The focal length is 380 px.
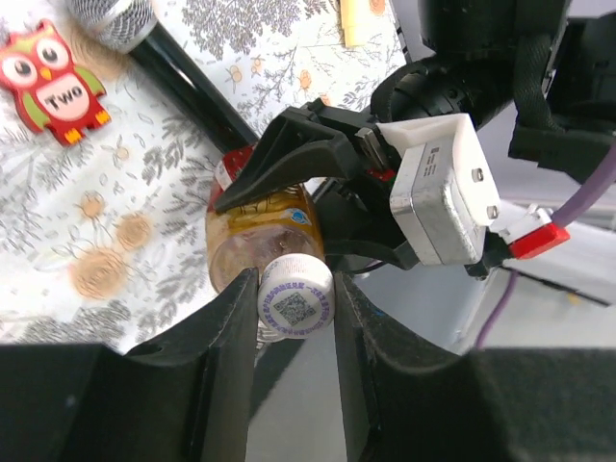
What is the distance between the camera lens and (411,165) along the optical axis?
14.9 cm

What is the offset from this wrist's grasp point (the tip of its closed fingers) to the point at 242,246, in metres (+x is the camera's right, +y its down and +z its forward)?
(-0.030, -0.011, 0.051)

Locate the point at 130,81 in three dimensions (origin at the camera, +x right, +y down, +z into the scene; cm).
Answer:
(-13.4, -12.1, 29.6)

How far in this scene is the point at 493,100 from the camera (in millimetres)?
217

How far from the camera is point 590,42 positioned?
197 mm

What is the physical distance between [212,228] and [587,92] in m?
0.216

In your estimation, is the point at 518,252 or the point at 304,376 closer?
the point at 518,252

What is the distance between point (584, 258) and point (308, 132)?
28.9 centimetres

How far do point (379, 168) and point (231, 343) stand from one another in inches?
5.20

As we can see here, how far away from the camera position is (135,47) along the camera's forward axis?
0.866 ft

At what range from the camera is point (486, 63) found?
21.2 cm

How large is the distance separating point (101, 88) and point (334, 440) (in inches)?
21.39

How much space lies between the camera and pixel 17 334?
26.6 cm

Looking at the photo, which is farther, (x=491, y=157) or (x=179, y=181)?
(x=491, y=157)

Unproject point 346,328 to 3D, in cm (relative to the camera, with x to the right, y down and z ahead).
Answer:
(1.3, 2.6, 10.4)

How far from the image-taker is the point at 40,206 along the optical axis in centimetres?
26.6

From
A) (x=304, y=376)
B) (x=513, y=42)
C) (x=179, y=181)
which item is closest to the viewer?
(x=513, y=42)

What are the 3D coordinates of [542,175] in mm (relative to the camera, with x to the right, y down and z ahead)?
(406, -99, 626)

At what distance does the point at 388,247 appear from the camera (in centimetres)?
21.6

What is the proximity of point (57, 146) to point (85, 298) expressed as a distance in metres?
0.117

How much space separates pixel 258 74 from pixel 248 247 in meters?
0.247

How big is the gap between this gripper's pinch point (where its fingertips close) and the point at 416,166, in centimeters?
6.4

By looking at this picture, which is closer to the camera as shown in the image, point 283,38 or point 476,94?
point 476,94

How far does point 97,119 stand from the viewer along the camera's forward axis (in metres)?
0.267

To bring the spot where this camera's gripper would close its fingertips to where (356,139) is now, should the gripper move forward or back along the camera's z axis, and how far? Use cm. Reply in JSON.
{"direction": "forward", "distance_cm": 4.2}

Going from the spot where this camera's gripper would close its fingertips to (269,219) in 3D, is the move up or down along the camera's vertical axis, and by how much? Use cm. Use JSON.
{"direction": "up", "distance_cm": 2.6}

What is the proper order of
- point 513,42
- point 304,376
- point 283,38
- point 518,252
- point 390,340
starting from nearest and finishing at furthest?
point 390,340, point 518,252, point 513,42, point 283,38, point 304,376
